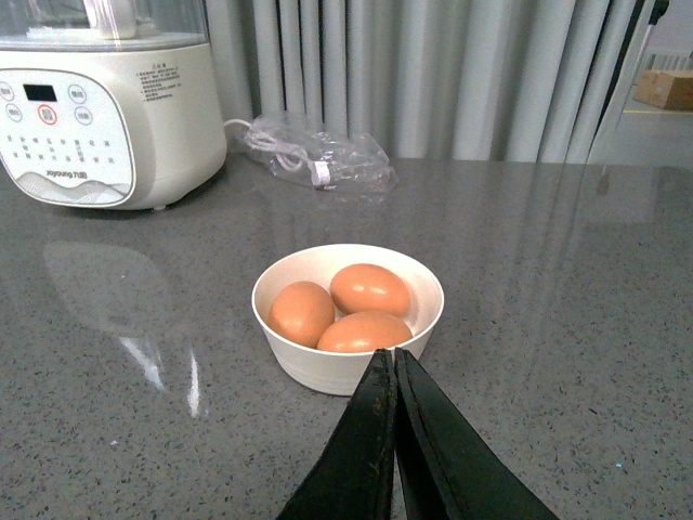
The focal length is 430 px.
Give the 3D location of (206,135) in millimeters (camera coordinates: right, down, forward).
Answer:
(-162, -149, 494)

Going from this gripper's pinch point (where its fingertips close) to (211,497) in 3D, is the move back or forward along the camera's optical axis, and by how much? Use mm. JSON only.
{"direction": "forward", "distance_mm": 100}

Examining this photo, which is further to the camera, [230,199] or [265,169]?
[265,169]

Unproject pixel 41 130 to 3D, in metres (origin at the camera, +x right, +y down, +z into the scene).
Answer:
(-0.288, -0.127, 0.401)

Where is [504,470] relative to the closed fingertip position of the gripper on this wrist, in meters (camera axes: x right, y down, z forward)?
(0.016, 0.008, -0.036)

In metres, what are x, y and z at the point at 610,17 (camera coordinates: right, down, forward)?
(0.334, -0.315, 0.543)

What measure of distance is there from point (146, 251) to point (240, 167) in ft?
0.815

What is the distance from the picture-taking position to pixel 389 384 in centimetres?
8.6

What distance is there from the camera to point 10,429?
232 millimetres

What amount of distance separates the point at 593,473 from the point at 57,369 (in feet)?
1.028

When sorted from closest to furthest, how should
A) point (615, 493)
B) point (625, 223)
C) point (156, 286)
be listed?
1. point (615, 493)
2. point (156, 286)
3. point (625, 223)

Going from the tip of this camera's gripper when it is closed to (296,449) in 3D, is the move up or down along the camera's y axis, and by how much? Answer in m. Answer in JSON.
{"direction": "down", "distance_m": 0.073}

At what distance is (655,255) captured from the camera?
1.326ft

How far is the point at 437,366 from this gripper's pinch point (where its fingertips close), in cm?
18.6

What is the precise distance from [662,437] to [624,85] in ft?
1.762

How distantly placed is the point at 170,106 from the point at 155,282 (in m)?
0.185

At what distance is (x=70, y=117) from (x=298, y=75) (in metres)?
0.317

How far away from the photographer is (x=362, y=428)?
73 millimetres

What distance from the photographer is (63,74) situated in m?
0.372

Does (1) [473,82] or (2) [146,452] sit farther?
(1) [473,82]

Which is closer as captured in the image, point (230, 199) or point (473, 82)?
point (230, 199)

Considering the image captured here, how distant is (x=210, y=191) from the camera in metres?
0.535

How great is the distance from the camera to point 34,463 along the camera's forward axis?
8.47 inches

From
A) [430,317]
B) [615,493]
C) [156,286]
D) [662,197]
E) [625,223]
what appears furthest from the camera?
[662,197]

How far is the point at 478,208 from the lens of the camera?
19.63 inches

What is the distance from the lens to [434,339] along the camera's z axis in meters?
0.297

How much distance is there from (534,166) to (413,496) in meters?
0.639
